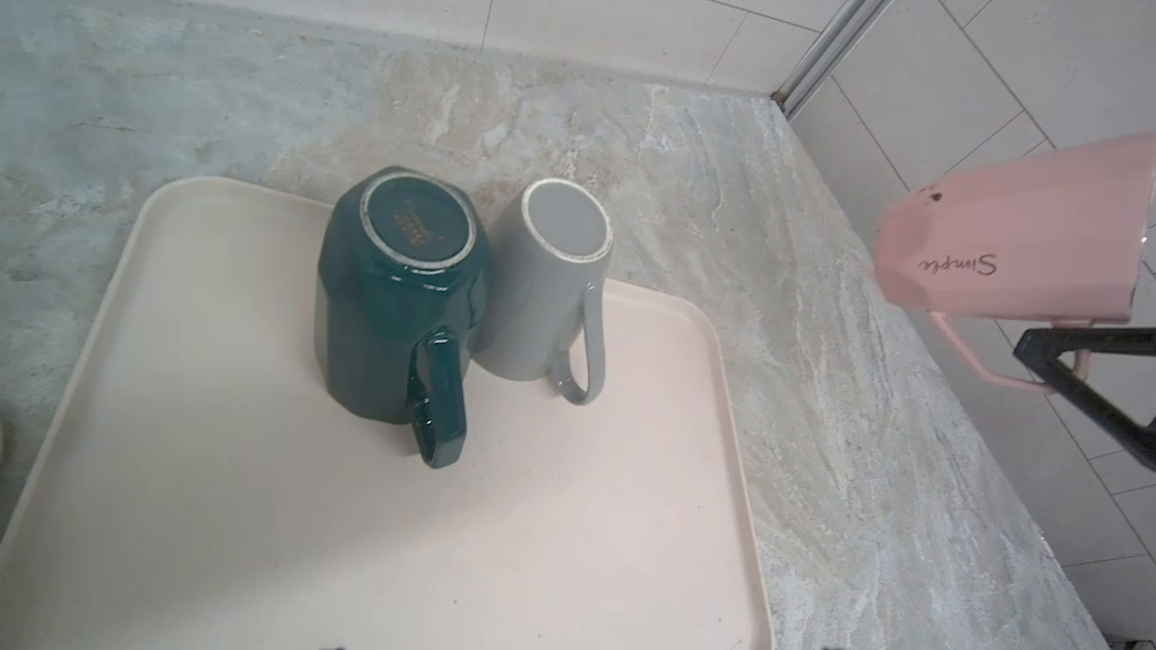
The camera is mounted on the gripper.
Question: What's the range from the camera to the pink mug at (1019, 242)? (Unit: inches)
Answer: 9.7 in

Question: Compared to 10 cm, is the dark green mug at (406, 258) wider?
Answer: nope

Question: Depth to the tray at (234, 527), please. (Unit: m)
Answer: 0.233 m

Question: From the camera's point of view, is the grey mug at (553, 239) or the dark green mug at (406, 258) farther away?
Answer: the grey mug

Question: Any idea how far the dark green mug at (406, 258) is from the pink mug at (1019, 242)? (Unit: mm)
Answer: 293 mm

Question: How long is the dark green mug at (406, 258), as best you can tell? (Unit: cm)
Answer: 12.4 cm

